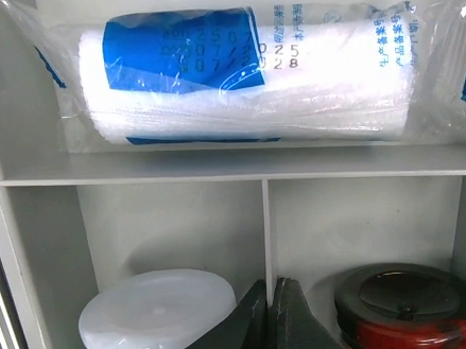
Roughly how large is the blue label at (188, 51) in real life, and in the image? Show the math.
Actual size ≈ 3.7 cm
Edge pixels: (104, 57), (257, 47)
Size in the image = √((257 - 104)² + (57 - 47)²) = 153 px
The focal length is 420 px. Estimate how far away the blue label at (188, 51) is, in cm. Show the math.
Distance = focal length × actual size / size in the image = 420 × 3.7 / 153 = 10.2 cm
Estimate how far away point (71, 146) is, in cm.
13.4
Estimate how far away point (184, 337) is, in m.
0.118
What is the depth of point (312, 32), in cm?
9.9
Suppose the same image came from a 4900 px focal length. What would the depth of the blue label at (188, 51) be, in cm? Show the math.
Distance = focal length × actual size / size in the image = 4900 × 3.7 / 153 = 118.5 cm
